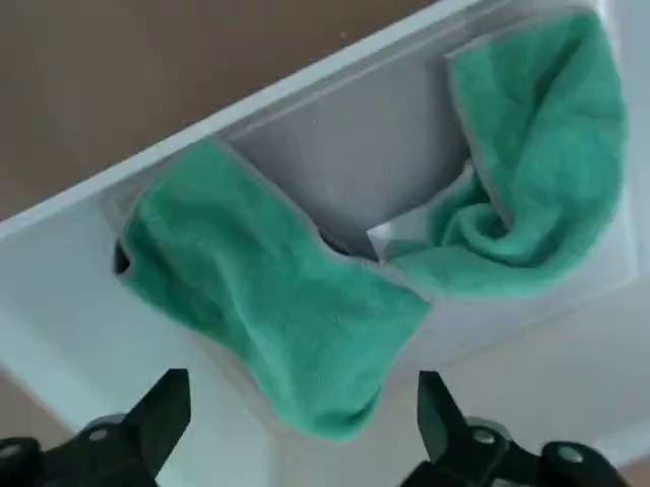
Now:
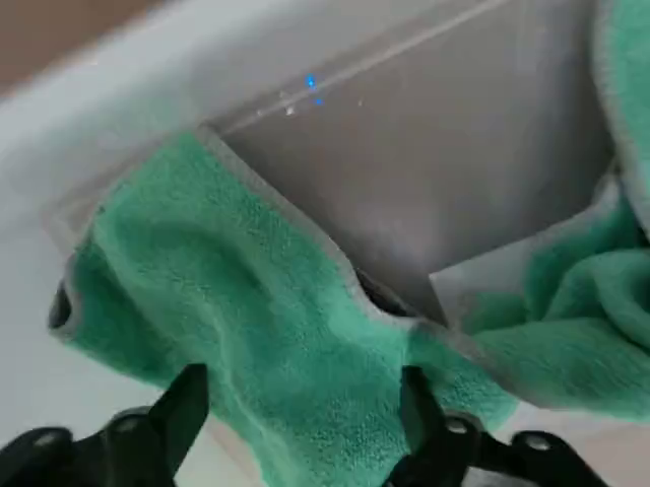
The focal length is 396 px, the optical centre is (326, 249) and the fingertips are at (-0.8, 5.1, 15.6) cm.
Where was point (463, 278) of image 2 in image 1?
[388, 232]
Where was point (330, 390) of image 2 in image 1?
[304, 309]
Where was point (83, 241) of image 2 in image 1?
[132, 216]
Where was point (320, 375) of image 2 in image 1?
[297, 300]
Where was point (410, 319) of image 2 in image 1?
[354, 257]
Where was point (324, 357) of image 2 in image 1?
[300, 288]
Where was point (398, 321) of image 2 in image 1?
[346, 258]
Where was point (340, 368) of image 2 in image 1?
[310, 293]
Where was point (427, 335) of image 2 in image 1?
[364, 267]
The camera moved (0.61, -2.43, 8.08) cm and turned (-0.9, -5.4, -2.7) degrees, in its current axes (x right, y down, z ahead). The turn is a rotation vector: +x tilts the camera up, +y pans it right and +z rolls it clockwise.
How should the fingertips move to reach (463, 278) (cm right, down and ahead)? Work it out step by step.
Same point in image 1: (388, 232)
Lens distortion: small
With the camera's turn undone = (388, 232) rotated by (0.9, 5.4, 2.7) degrees = (428, 229)
Parallax in y = 229 - 278 = -49 px
Pixels from centre = 229 - 249 = -20 px
Depth = (focal length · move down - pixels from centre · move ahead) / parallax = (396 · (-2.43) - (-20) · 8.08) / (-49) = (-962.28 - (-161.6)) / (-49) = -800.68 / (-49) = 16.3 cm
Right of the camera = (x - centre x) · depth / focal length = (463 - 326) · 16.3 / 396 = 5.6 cm
Down from the camera = (y - centre y) · depth / focal length = (278 - 249) · 16.3 / 396 = 1.2 cm
From the fingertips = (right, down, depth) - fingertips = (5.6, 1.2, 16.3) - (-0.8, 5.1, 15.6) = (6.4, -3.9, 0.7) cm
Is that point where the fingertips would close? no
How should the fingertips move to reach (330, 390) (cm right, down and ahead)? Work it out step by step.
Same point in image 1: (304, 309)
Lens distortion: small
With the camera's turn undone = (304, 309) rotated by (0.9, 5.4, 2.7) degrees = (339, 302)
Parallax in y = 302 - 390 = -88 px
Pixels from centre = 302 - 249 = 53 px
Depth = (focal length · move down - pixels from centre · move ahead) / parallax = (396 · (-2.43) - 53 · 8.08) / (-88) = (-962.28 - 428.24) / (-88) = -1390.52 / (-88) = 15.8 cm
Right of the camera = (x - centre x) · depth / focal length = (330 - 326) · 15.8 / 396 = 0.2 cm
Down from the camera = (y - centre y) · depth / focal length = (390 - 249) · 15.8 / 396 = 5.6 cm
From the fingertips = (right, down, depth) - fingertips = (0.2, 5.6, 15.8) - (-0.8, 5.1, 15.6) = (1.0, 0.5, 0.2) cm
Is that point where the fingertips would close? yes
